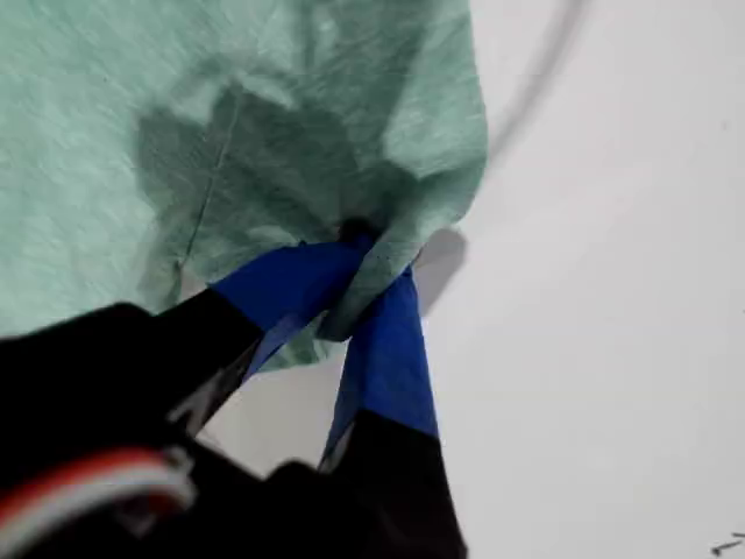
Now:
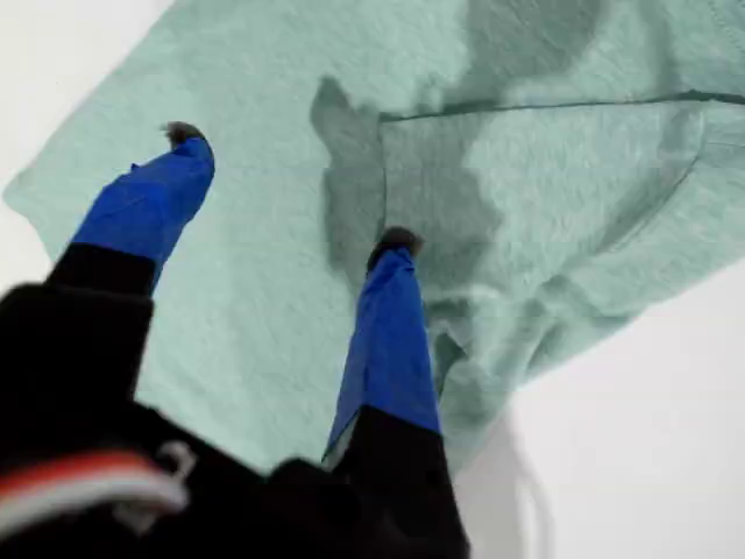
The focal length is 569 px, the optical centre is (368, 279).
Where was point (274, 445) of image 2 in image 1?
out of view
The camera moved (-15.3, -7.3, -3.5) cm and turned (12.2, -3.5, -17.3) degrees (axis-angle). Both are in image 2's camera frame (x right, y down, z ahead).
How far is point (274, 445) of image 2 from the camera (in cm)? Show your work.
Match in image 1: out of view, so can't triangulate
Estimated depth ~ 32.3 cm
